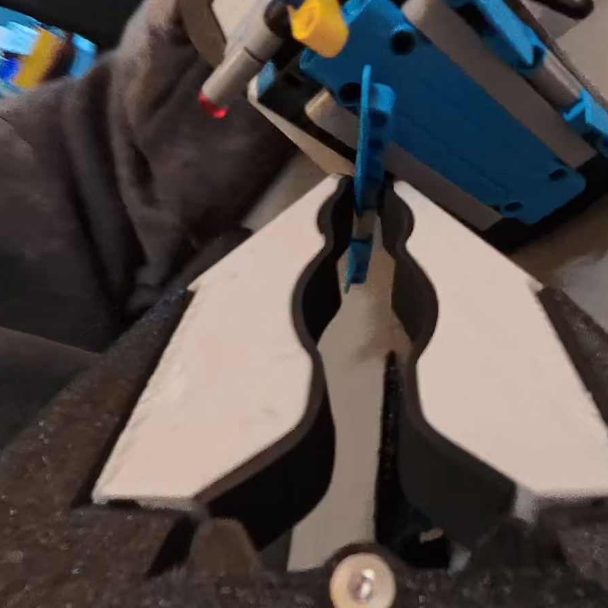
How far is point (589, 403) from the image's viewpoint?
72mm

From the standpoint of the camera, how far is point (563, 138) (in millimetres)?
130

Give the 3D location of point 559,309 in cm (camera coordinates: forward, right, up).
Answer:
(8.6, 4.2, -0.1)

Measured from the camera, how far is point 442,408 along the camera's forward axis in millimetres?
74

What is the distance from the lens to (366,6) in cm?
10.2

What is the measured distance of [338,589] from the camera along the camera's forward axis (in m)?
0.056

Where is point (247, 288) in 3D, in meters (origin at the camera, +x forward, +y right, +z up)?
(0.097, -0.009, 0.003)

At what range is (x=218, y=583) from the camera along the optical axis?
2.24 inches

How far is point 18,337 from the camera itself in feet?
1.188

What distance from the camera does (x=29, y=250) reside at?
0.391 metres

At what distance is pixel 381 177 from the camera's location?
0.432 feet

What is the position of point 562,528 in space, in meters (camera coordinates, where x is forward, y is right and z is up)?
(0.061, 0.029, -0.024)
